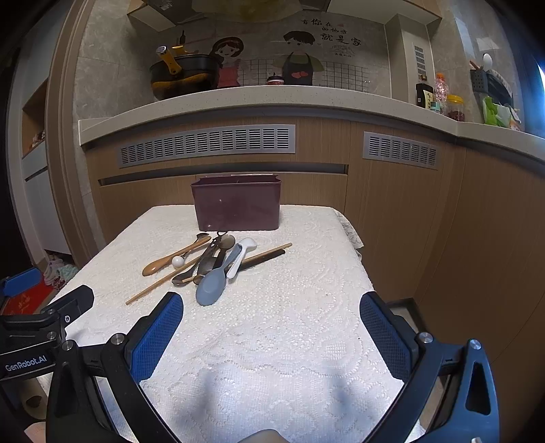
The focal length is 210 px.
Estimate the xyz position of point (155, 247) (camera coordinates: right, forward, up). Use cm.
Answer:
(-23.9, 38.3, -3.3)

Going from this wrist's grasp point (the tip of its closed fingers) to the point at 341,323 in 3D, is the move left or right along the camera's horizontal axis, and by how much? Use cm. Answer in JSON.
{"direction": "right", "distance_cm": 8.4}

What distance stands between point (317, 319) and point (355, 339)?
0.05 m

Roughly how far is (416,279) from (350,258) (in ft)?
1.98

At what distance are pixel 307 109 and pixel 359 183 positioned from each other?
0.25 meters

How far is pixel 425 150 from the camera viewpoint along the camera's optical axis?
0.49 metres

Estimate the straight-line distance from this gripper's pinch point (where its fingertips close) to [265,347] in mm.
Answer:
113

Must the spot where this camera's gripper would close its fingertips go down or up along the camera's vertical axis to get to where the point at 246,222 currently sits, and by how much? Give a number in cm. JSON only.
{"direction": "up", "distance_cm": 5.5}

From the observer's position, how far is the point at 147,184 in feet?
1.94

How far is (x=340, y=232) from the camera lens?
0.44 m

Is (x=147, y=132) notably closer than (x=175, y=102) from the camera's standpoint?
No

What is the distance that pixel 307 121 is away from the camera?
0.50 m

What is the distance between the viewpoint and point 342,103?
1.453ft

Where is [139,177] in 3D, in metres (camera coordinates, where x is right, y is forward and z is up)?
(-0.440, 0.586, 0.181)

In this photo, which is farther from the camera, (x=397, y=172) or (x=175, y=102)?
(x=397, y=172)

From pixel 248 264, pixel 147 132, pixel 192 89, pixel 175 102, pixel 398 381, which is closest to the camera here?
pixel 398 381

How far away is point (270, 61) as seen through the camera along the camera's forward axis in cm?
83.8

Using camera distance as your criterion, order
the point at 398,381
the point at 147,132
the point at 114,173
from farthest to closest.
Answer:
the point at 114,173 > the point at 147,132 > the point at 398,381

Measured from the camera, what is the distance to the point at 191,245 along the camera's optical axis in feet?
1.20

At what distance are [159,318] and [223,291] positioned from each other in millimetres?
205

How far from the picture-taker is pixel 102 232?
26.82 inches

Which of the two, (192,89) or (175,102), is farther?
(192,89)

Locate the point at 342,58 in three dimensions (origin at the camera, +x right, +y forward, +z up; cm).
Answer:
(38.3, 79.8, 93.0)

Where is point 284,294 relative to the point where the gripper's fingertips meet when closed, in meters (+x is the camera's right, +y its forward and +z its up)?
(0.017, 0.147, -0.050)

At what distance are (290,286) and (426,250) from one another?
0.67 meters

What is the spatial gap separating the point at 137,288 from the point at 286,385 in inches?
10.12

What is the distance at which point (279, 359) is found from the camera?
0.610ft
